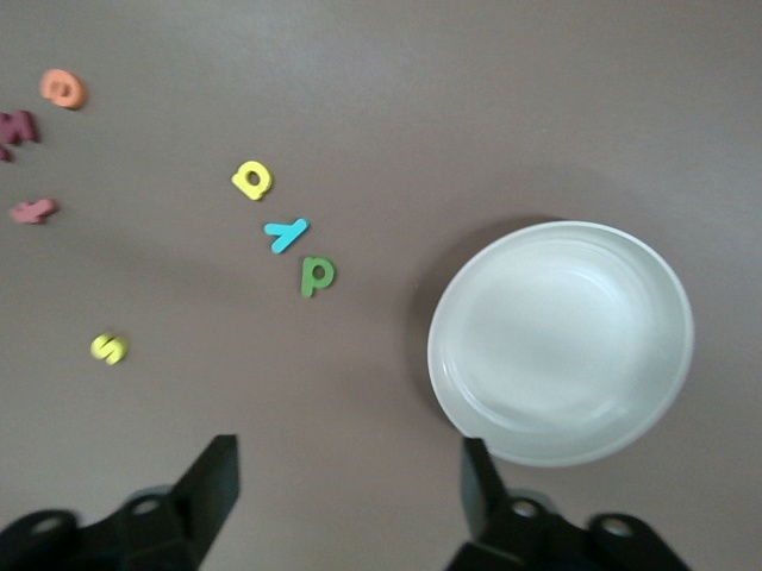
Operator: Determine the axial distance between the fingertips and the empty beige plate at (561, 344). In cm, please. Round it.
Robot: 20cm.
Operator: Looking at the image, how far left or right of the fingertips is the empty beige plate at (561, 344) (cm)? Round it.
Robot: 16cm right.
